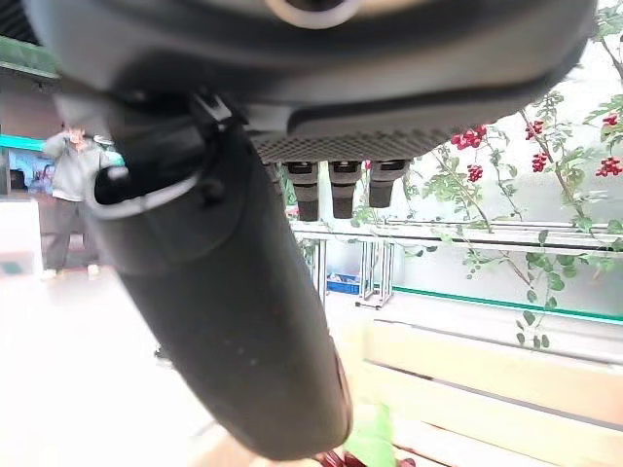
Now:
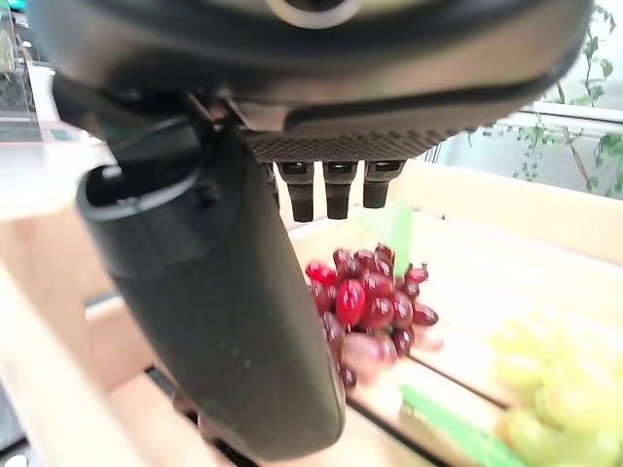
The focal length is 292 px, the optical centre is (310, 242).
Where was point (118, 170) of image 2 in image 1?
on the gripper
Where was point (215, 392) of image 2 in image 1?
on the gripper
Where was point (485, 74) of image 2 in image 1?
on the gripper
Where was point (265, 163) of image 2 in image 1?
on the gripper
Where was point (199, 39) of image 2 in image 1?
on the gripper
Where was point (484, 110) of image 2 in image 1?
on the gripper
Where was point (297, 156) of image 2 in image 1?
on the gripper
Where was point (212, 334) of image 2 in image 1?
on the gripper
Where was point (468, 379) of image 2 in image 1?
out of view
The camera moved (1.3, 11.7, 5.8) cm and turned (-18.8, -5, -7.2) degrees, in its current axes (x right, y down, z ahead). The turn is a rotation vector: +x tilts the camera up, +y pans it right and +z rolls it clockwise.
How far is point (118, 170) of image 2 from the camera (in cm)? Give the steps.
Match in image 1: it moves with the camera, so can't triangulate
Estimated depth ≈ 5.3 cm
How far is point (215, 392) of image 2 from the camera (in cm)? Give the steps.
Match in image 1: it moves with the camera, so can't triangulate
Estimated depth ≈ 7.2 cm
